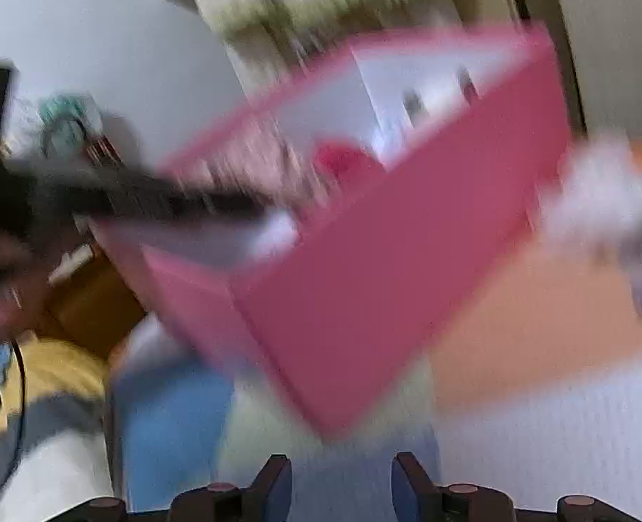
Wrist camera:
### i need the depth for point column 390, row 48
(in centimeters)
About 43.3 centimeters.

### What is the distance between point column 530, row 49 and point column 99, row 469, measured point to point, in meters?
Best guess: 0.766 meters.

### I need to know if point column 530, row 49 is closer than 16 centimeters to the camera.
No.

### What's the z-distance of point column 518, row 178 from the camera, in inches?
Looks like 12.5 inches.

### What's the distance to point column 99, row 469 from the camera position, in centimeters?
Roughly 71.2 centimeters.

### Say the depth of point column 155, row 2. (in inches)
Estimated at 54.6 inches.

